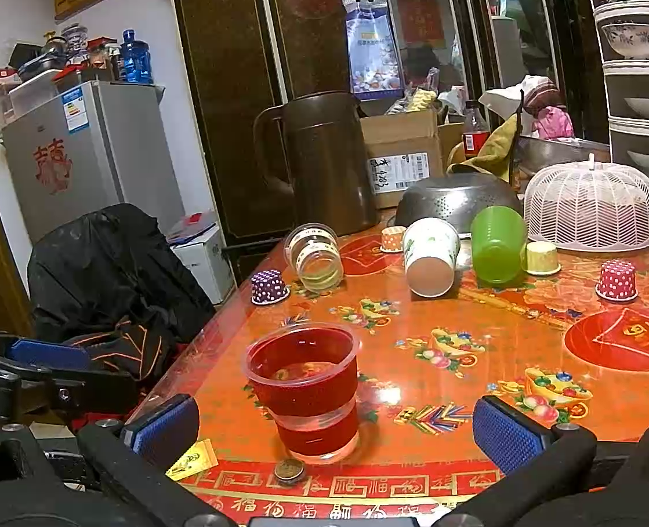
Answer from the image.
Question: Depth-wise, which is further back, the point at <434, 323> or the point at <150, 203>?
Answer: the point at <150, 203>

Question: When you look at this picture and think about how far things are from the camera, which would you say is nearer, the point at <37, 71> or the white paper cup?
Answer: the white paper cup

